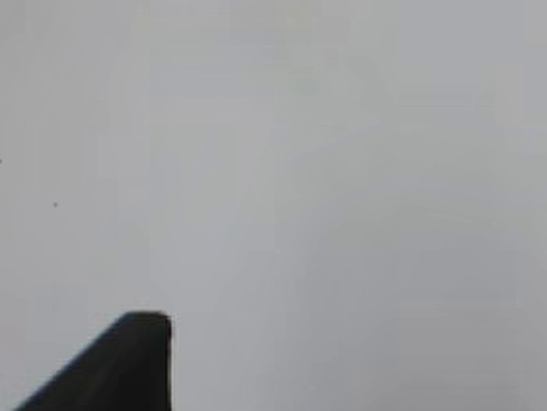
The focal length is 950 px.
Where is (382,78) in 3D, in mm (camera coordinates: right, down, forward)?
(50, -58, 434)

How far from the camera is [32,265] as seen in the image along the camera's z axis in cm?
38.0

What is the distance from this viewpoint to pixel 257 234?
1.270 ft

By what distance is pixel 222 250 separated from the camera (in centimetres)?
38.3

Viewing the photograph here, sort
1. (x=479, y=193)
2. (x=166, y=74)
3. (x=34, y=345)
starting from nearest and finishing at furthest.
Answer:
(x=34, y=345), (x=479, y=193), (x=166, y=74)

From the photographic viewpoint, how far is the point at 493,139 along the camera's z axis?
414mm

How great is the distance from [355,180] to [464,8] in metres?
0.12

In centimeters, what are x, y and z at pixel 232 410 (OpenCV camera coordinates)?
(-1.4, 7.2, 34.6)

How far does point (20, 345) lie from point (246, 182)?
107mm

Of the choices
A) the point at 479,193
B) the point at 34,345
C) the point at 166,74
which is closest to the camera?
the point at 34,345

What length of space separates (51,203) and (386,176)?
13.5 centimetres

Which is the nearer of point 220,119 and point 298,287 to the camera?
point 298,287

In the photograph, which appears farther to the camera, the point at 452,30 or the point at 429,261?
the point at 452,30

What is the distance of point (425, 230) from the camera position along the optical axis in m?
0.39

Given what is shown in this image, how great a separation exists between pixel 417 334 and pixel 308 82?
13.3 cm

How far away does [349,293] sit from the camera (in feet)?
1.22

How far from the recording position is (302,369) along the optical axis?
35.4 centimetres

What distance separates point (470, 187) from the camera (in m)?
0.40

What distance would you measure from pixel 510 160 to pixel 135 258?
0.16 m

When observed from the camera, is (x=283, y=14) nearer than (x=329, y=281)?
No

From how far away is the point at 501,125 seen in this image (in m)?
0.42

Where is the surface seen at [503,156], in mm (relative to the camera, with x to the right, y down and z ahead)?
(100, -21, 409)

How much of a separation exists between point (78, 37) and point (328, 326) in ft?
0.60
